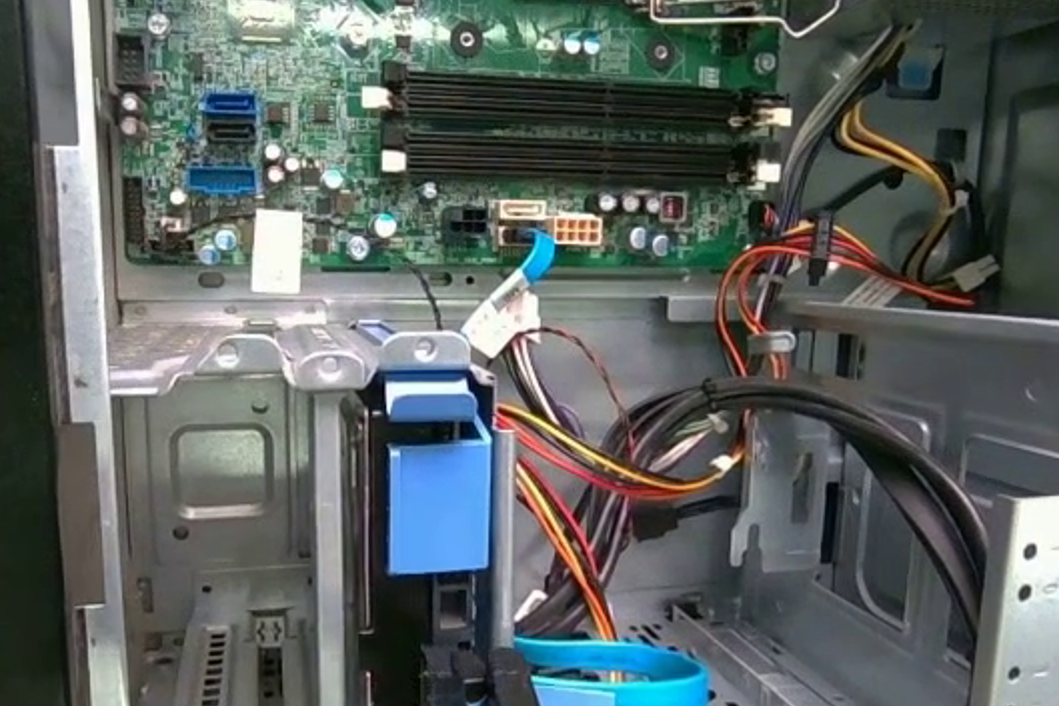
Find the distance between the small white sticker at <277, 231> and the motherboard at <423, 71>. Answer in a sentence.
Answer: A straight line from the small white sticker at <277, 231> to the motherboard at <423, 71> would be 0.097 m long.
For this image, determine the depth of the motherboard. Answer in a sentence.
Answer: From where the picture was taken, the motherboard is about 0.279 m away.
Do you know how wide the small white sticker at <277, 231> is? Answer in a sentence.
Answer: From the image, the width of the small white sticker at <277, 231> is estimated at 0.014 m.
